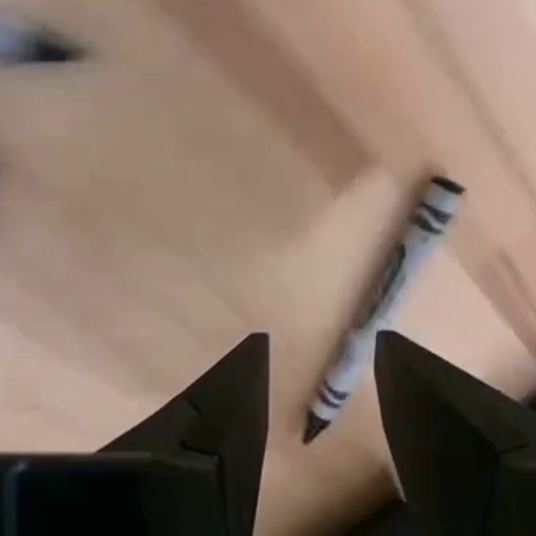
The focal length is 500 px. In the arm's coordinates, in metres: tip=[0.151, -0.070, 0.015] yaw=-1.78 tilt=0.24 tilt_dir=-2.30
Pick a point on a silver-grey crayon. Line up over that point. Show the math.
Silver-grey crayon: at (384, 305)
Where the gripper would land: (299, 288)
Gap right in the image ≈ 0.026 m
Gap up in the image ≈ -0.010 m
Image right, in the arm's axes = (cos(yaw), sin(yaw)) = (cos(-1.78), sin(-1.78)) = (-0.208, -0.978)
Image up, in the arm's axes = (-sin(yaw), cos(yaw)) = (0.978, -0.208)
Move = gap right × image right + gap up × image up = 0.026 × (-0.208, -0.978) + (-0.010) × (0.978, -0.208) = (-0.015, -0.023) m
Goal = tip + move = (0.151, -0.070) + (-0.015, -0.023) = (0.136, -0.093) m
Length of the move = √((-0.015)² + (-0.023)²) = 0.027 m
Lined up before moving (within 0.02 m)? 0.027 ≥ 0.02, so no
